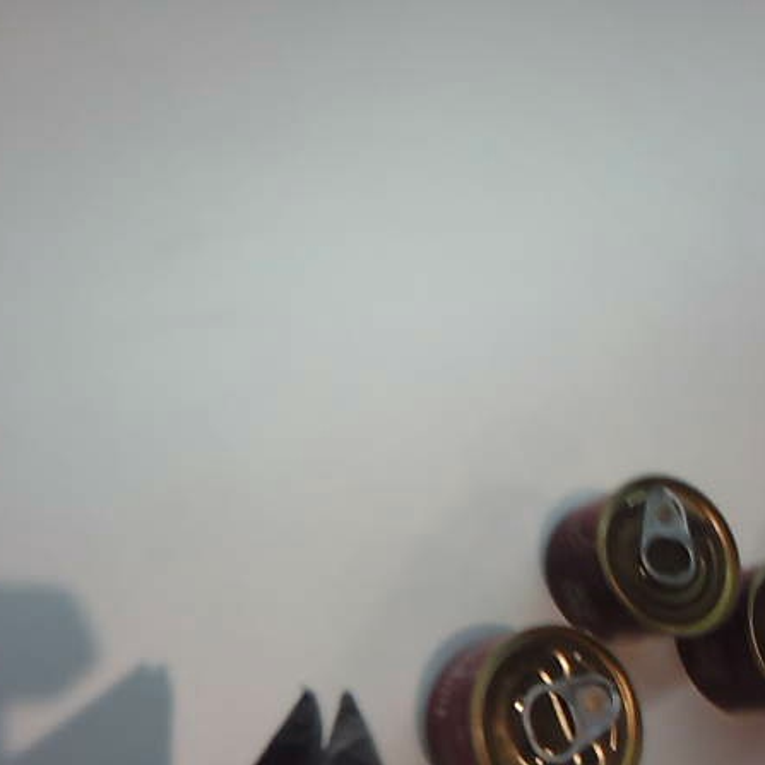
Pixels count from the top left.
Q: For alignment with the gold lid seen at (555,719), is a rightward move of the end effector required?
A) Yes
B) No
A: A)
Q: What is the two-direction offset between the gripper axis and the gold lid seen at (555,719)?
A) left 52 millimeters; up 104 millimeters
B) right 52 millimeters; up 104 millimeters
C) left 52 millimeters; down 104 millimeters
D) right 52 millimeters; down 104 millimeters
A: D)
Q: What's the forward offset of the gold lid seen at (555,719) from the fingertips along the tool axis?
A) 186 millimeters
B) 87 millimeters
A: B)
